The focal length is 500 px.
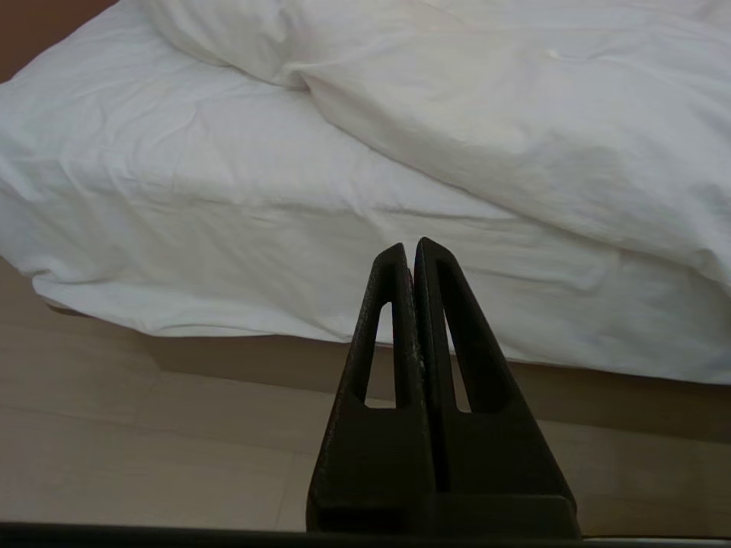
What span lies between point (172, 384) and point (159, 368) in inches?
2.13

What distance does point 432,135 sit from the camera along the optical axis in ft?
1.736

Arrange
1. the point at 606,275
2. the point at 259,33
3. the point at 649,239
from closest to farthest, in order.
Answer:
the point at 649,239 < the point at 606,275 < the point at 259,33

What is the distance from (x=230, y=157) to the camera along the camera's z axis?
611 mm

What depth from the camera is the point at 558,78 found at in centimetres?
52.1

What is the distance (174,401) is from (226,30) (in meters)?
0.697

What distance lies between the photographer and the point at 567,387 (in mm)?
886

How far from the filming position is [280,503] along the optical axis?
2.814ft

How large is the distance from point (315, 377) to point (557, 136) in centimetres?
67.1

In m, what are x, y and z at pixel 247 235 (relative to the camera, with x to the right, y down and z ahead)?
(-0.147, -0.048, 0.630)

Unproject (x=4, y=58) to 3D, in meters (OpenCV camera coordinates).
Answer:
(-1.155, -0.688, 1.595)

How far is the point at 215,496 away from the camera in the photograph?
873mm

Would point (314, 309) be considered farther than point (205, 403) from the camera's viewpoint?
No

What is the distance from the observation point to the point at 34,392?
1.038 meters

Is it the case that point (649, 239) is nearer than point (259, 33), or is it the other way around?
point (649, 239)

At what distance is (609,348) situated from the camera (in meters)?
0.617

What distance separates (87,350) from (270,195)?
755 mm
